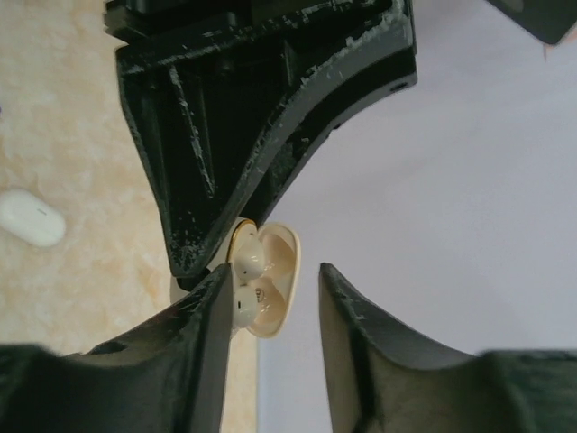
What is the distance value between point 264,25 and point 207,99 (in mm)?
34

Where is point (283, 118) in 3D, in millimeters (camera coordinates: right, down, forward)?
(-2, -31, 126)

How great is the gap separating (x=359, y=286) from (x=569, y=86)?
427 mm

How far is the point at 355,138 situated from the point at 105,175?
1.367 feet

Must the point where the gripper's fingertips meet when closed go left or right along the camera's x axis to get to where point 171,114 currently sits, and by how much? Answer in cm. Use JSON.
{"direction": "left", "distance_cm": 3.9}

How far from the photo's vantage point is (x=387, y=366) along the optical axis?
5.8 cm

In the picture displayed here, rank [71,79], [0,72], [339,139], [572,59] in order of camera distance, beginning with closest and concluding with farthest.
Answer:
1. [0,72]
2. [71,79]
3. [572,59]
4. [339,139]

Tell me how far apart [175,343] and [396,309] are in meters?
0.603

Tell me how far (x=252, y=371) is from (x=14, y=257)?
0.456 metres

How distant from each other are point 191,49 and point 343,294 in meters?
0.091

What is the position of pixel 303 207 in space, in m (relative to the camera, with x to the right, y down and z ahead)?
(0.028, -0.017, 0.726)

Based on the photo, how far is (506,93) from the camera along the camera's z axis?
582mm

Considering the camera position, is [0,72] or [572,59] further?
[572,59]

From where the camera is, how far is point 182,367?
0.229 ft

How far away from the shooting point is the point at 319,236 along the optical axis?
27.78 inches

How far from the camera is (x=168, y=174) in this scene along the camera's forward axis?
0.490 ft

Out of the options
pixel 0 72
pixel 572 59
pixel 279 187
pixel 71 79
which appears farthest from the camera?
pixel 572 59

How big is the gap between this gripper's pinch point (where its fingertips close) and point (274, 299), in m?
0.027

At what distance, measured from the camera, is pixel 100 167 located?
450 mm

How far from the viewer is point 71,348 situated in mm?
409

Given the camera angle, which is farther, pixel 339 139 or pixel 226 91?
pixel 339 139

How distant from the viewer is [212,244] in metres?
0.148

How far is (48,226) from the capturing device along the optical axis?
1.216 ft

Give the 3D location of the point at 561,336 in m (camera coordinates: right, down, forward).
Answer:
(0.373, 0.165, 0.527)

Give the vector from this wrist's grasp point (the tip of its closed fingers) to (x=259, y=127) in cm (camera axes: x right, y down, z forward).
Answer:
(-0.6, -5.2, -1.3)

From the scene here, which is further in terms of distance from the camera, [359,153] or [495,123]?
[359,153]

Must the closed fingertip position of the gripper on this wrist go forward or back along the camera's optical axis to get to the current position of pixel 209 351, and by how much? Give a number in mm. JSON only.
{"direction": "back", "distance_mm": 56}
